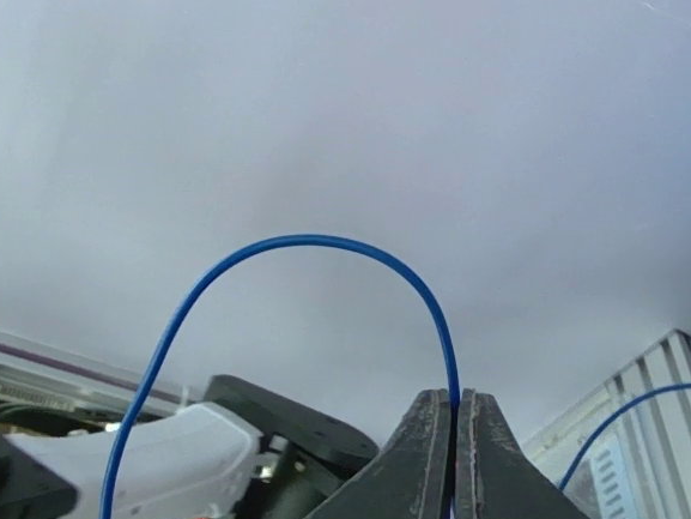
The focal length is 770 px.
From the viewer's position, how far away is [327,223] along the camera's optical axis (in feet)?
1.895

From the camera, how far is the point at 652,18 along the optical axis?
45.3cm

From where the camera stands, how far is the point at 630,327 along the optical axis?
0.643 meters

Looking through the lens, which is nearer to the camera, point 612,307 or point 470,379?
point 612,307

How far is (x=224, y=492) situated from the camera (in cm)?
49.7

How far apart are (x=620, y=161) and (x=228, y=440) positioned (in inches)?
12.77

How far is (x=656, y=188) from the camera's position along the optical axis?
21.18 inches

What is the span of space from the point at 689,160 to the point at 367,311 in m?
0.278

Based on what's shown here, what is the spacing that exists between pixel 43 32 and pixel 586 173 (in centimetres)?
35.4

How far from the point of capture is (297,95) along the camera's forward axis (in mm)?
506

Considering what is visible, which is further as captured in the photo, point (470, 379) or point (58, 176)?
point (470, 379)

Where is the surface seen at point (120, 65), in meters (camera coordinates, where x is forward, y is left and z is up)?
(0.500, 0.134, 0.117)

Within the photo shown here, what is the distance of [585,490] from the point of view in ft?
2.190

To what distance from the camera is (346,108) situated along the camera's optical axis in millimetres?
510

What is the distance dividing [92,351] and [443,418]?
24.22 inches

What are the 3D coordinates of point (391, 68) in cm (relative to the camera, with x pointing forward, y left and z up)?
(48.9, -3.0, 11.8)

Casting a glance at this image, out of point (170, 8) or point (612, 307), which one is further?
point (612, 307)
